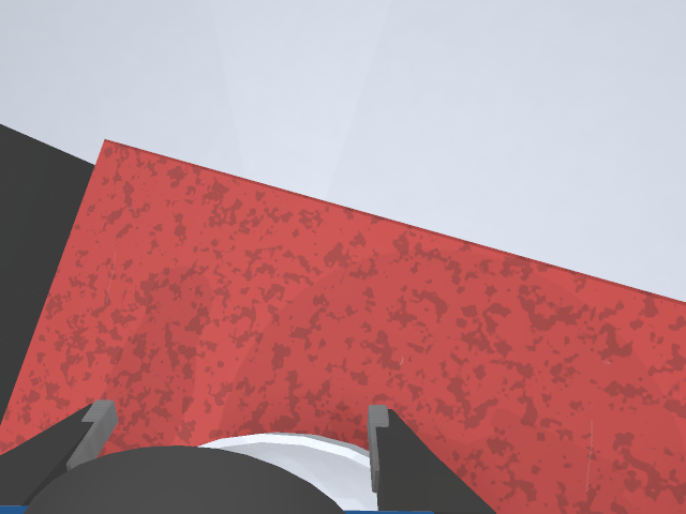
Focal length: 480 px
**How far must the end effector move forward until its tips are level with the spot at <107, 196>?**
about 164 millimeters

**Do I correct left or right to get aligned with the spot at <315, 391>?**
right

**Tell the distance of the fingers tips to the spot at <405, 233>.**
about 130 millimeters

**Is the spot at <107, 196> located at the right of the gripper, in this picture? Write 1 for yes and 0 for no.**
0

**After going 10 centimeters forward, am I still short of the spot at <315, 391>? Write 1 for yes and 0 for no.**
0

